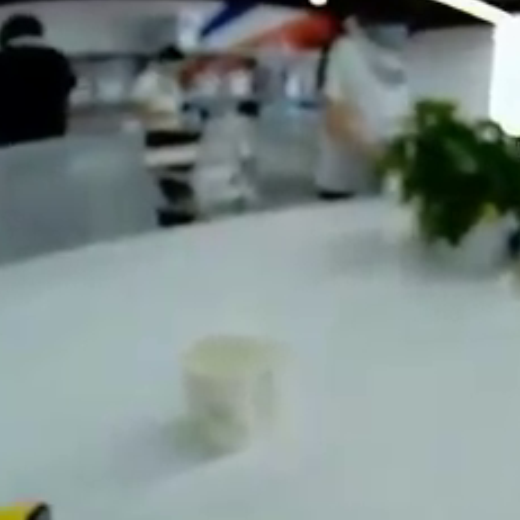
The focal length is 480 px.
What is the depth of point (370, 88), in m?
1.493
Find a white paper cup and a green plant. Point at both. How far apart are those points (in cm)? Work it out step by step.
White paper cup: pixel (230, 370), depth: about 38.0 cm
Green plant: pixel (460, 172), depth: about 72.7 cm
Offset in the image plane: about 40.2 cm
Depth offset = 72.7 - 38.0 = 34.7 cm
Distance = sqrt(offset in the image plane^2 + depth offset^2) = sqrt(40.2^2 + 34.7^2) = 53.1 cm
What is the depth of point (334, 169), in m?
1.602
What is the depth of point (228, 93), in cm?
502.2
